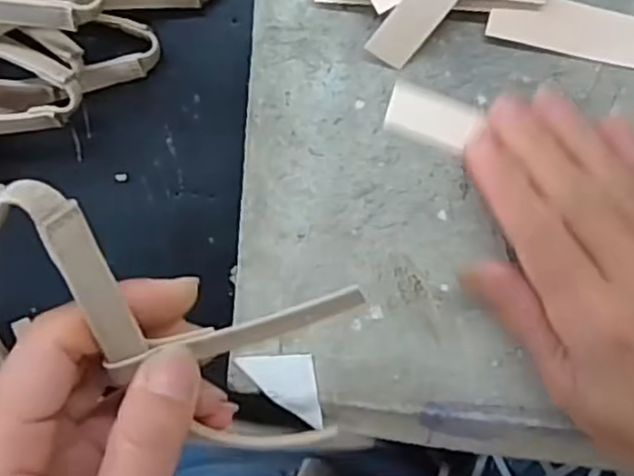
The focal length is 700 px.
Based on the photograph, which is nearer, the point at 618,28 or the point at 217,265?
the point at 618,28

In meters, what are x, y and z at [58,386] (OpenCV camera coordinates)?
(-0.069, 0.039, 0.190)

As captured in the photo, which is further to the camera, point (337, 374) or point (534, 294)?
point (337, 374)

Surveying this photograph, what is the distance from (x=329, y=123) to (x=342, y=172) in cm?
2.0

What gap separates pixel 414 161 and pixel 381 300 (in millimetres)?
54

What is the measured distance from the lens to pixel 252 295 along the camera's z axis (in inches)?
10.52

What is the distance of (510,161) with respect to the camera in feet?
0.81

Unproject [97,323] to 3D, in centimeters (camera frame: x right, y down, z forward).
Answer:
(-5.9, 2.3, 19.1)

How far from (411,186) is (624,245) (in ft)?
0.26

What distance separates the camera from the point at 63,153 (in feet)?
0.95

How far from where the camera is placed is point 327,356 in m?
0.27

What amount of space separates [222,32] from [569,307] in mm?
178

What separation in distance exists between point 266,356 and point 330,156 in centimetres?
8.0

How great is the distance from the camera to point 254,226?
26.6cm

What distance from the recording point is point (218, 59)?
29.3 cm

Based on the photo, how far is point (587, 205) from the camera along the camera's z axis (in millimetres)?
237

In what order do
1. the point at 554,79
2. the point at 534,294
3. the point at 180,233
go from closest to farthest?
1. the point at 534,294
2. the point at 554,79
3. the point at 180,233

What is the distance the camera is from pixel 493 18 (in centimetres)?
25.8

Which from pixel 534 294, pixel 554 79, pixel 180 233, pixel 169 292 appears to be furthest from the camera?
pixel 180 233

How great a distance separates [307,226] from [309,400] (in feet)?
0.22

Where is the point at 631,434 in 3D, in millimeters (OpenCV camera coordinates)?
(104, 65, 233)

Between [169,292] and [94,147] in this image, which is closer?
[169,292]

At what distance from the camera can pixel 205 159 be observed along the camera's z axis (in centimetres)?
29.2
